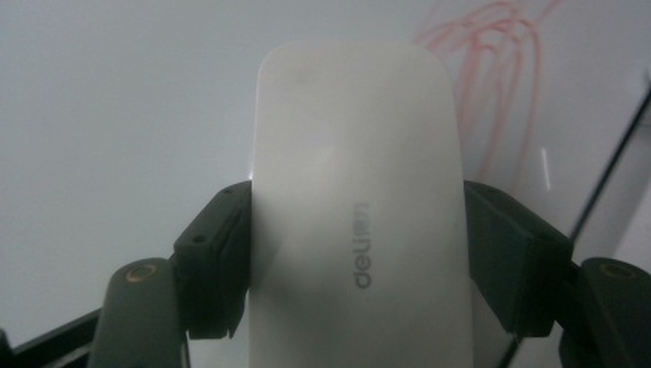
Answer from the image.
What's the distance to the spot at pixel <69, 310> from the camera position?
A. 11.6 centimeters
B. 3.2 centimeters
C. 6.0 centimeters
-> A
Would you say the scribble at <498, 69> lies more than 7 centimeters from where the camera is?
A. No
B. Yes
-> B
how far away is the spot at pixel <181, 89> from the camera in this shot
A. 13.0 centimeters
B. 4.6 centimeters
C. 7.8 centimeters
D. 2.8 centimeters
-> A
What distance is the spot at pixel <542, 325> from the camera at?
A. 7.0 centimeters
B. 0.7 centimeters
C. 3.3 centimeters
D. 1.6 centimeters
-> A
What's the range from the camera to the spot at pixel <33, 155>?
A. 7.7 centimeters
B. 4.8 centimeters
C. 3.0 centimeters
D. 12.5 centimeters
-> D
Distance from the scribble at <498, 69> to the spot at pixel <69, 310>?
A. 18.4 centimeters
B. 34.6 centimeters
C. 9.8 centimeters
D. 5.2 centimeters
-> A
